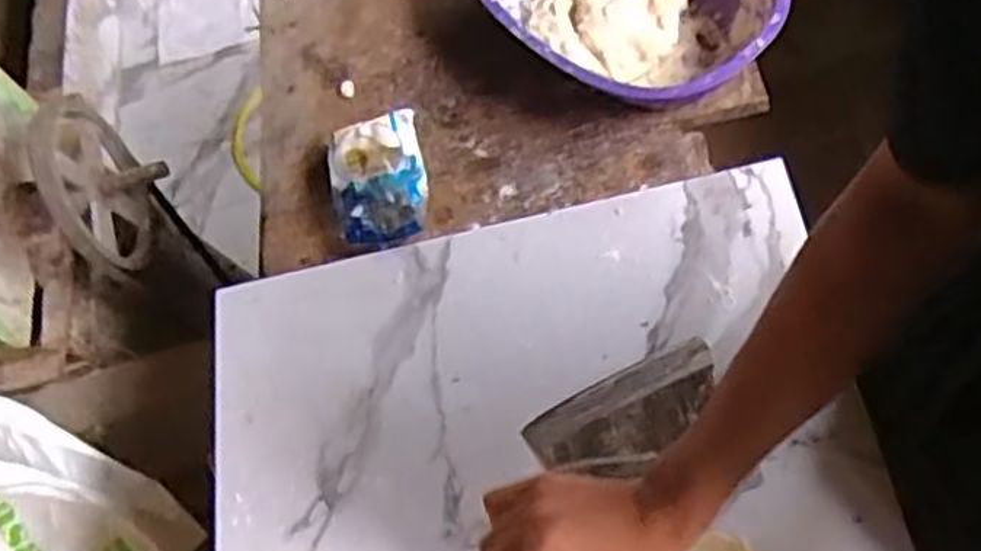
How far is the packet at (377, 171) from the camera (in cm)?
80.1
